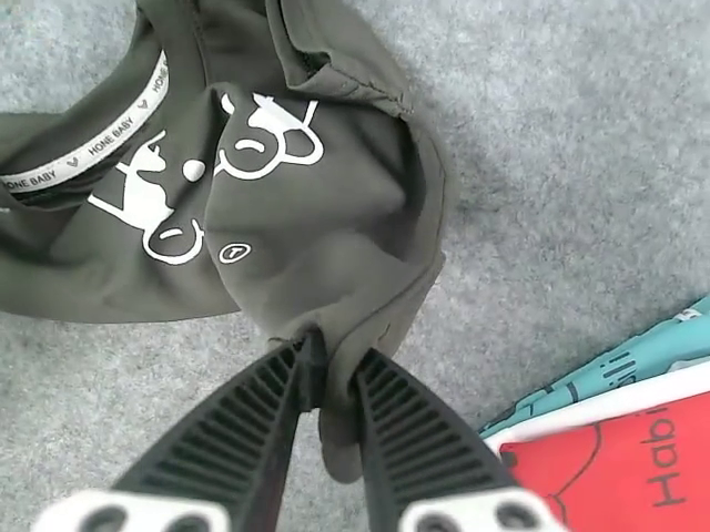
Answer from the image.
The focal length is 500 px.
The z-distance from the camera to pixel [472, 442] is 0.09 meters.
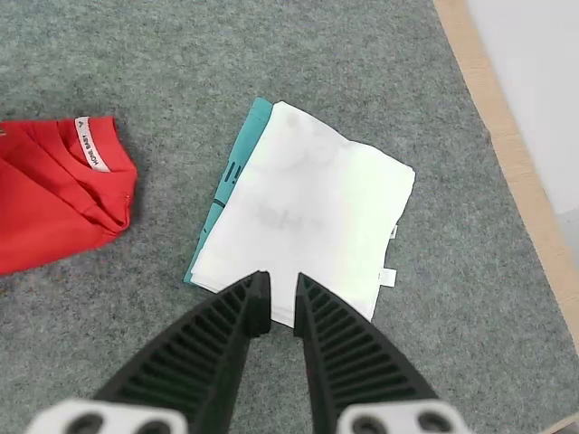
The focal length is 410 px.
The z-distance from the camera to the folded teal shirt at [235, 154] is 0.34 meters.
